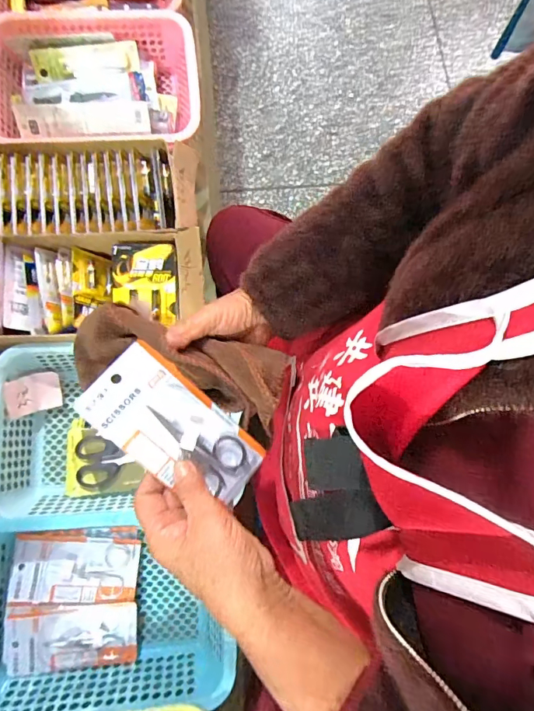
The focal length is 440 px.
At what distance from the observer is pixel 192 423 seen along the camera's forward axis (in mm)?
364

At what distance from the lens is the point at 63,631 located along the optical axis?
1.775 feet

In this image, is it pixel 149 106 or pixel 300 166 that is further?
pixel 300 166

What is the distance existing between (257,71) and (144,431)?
1.219 m

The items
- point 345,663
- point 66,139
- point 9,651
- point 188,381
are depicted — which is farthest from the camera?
point 66,139

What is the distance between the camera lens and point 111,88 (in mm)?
630

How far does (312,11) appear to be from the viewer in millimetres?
1240

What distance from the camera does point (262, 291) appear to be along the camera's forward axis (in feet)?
1.254

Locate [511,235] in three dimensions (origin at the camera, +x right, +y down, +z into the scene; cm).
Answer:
(10.0, -5.0, 17.9)

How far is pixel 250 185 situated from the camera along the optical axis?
1.135 m

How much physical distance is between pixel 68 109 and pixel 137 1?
10.21 inches

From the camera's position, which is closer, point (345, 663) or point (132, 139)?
point (345, 663)

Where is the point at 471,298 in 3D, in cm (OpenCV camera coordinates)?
(9.1, -2.6, 19.6)

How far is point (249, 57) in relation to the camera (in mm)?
1200

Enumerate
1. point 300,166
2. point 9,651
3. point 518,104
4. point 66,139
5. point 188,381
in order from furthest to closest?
point 300,166 > point 66,139 > point 9,651 > point 188,381 > point 518,104

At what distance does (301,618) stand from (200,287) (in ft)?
1.188

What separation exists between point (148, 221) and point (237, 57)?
0.893 metres

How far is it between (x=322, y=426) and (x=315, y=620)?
5.15 inches

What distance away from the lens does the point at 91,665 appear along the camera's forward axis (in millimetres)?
548

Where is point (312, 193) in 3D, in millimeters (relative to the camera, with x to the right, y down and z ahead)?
(120, -430, 1135)

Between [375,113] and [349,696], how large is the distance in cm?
129.6

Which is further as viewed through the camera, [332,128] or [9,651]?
[332,128]

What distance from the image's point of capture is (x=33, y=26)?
0.617m
